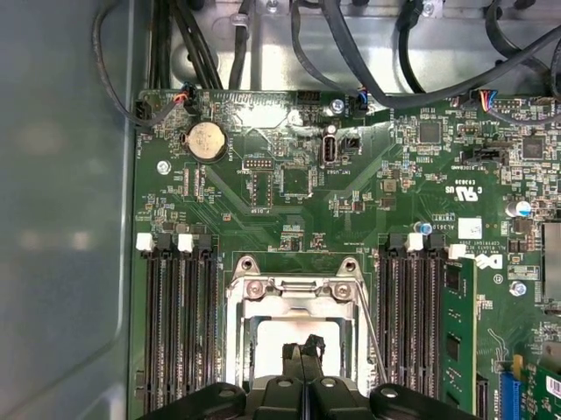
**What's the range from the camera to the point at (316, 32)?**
~21.0 cm

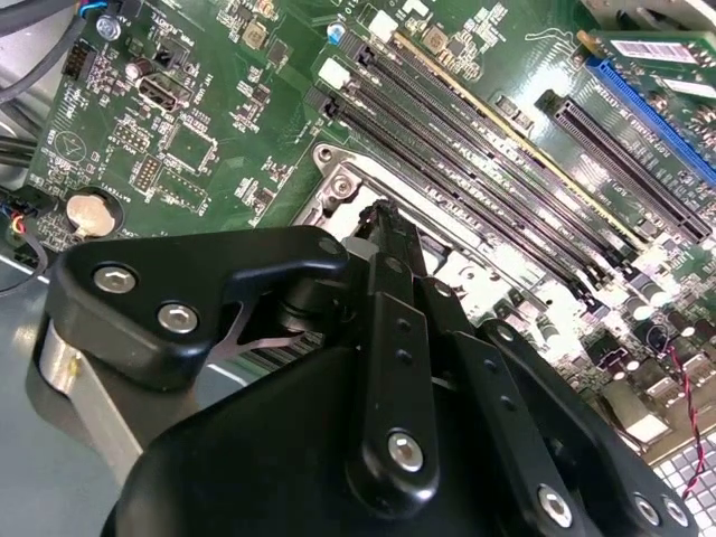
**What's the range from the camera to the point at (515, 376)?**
~10.8 cm

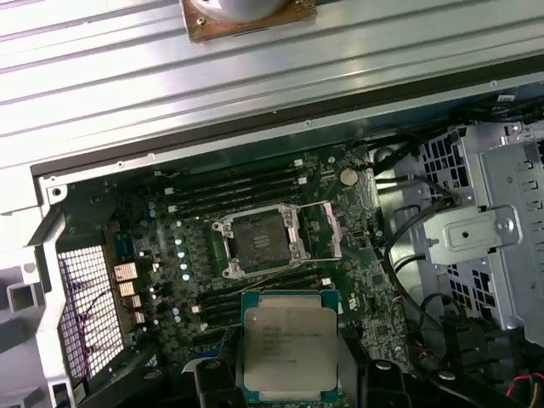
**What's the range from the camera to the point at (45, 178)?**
~24.0 cm

